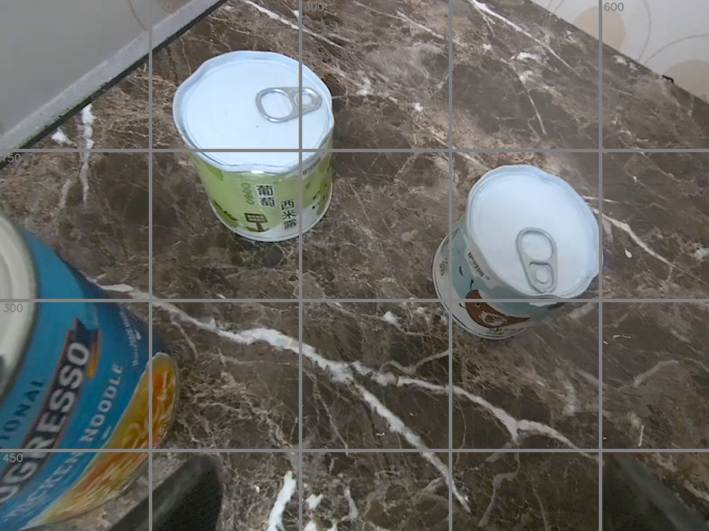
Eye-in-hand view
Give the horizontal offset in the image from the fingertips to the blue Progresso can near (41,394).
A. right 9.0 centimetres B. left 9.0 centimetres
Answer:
B
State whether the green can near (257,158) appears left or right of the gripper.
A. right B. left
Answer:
B
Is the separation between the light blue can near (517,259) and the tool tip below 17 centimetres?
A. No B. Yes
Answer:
B
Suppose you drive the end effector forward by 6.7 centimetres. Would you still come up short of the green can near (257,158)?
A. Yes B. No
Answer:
A
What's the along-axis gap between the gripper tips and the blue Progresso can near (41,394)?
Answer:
1.1 centimetres
